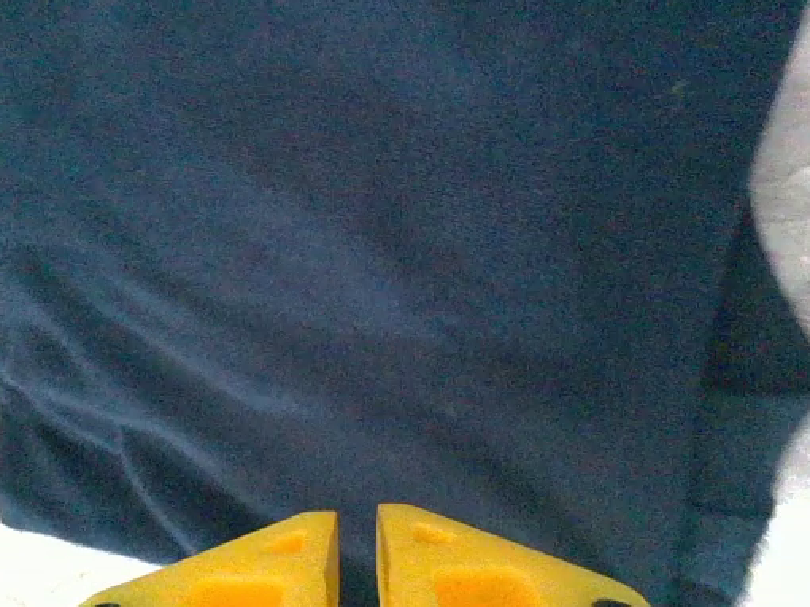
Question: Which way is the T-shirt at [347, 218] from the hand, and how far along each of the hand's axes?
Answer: left by 0.1 inches, up by 1.1 inches, forward by 2.8 inches

